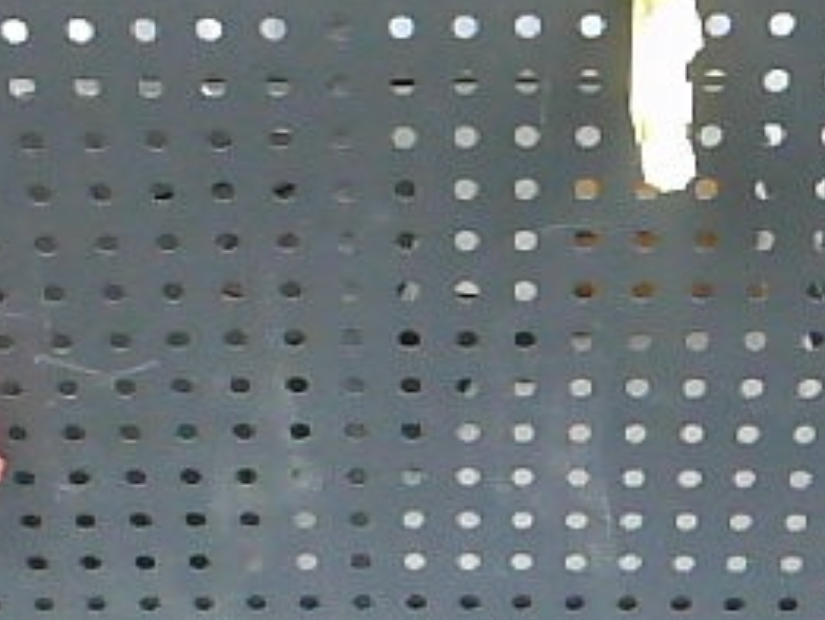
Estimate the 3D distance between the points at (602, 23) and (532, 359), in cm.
10.2
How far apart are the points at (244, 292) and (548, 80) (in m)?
0.10
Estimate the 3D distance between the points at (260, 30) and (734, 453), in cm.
18.2
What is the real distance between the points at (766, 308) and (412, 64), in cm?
11.8
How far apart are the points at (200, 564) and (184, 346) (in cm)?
7.9
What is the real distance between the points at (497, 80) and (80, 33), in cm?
10.4
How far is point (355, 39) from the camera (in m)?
0.39
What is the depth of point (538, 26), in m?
0.39
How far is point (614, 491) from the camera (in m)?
0.45
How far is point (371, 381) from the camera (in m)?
0.43
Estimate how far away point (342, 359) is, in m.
0.43
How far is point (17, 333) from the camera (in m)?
0.42
